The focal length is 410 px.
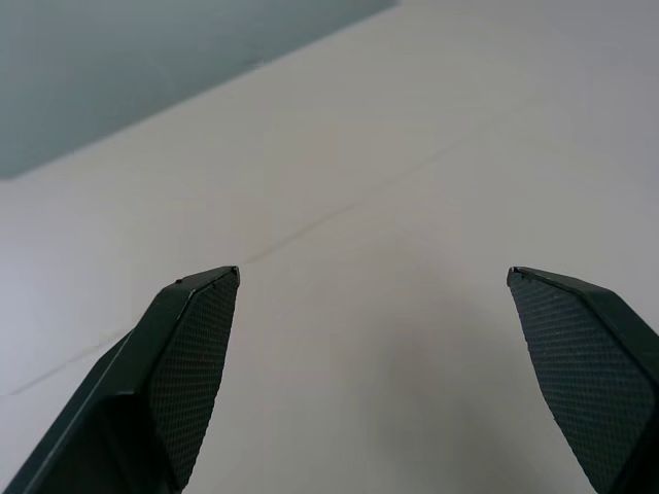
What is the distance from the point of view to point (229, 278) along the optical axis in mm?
92

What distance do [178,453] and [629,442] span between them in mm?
71

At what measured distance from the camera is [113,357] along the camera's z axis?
0.06 meters

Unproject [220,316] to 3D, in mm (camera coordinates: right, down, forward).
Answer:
(-23, 15, 88)

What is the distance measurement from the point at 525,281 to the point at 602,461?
1.54 inches

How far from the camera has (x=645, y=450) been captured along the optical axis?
0.193 ft

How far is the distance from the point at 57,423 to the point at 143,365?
0.01 meters

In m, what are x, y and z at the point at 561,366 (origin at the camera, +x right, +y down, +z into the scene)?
(0.045, 0.023, 0.078)

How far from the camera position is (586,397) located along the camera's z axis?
7.1 centimetres

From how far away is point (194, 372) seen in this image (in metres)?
0.07

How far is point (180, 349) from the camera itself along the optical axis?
0.07 meters

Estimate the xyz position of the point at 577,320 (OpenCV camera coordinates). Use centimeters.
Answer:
(4.5, 1.3, 7.3)

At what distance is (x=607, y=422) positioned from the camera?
0.07 m

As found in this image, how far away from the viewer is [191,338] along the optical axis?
0.07 metres

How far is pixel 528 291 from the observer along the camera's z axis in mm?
92
